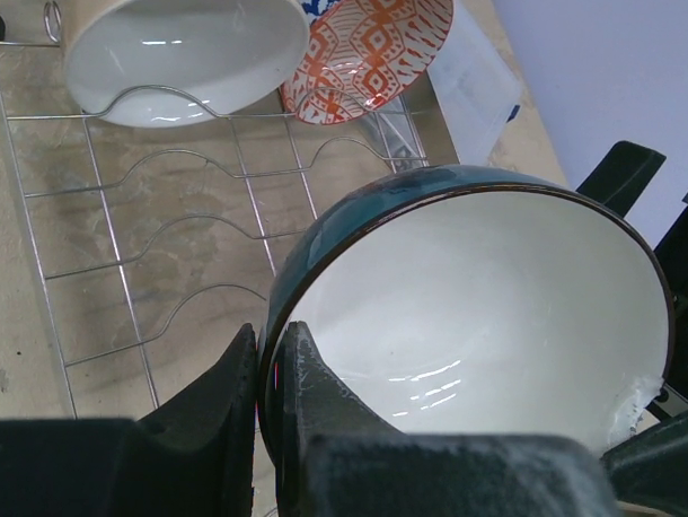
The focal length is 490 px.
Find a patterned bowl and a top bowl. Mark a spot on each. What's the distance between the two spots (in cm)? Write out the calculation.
Patterned bowl: pixel (378, 15), depth ≈ 32.7 cm
Top bowl: pixel (202, 36), depth ≈ 25.6 cm
Gap in the image plane ≈ 11.4 cm
Depth gap = 32.7 − 25.6 = 7.1 cm
Distance = √(gap in the image plane² + depth gap²) = √(11.4² + 7.1²) = 13.4 cm
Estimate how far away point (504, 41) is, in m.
0.62
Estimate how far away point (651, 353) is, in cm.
13.5
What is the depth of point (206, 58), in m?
0.27
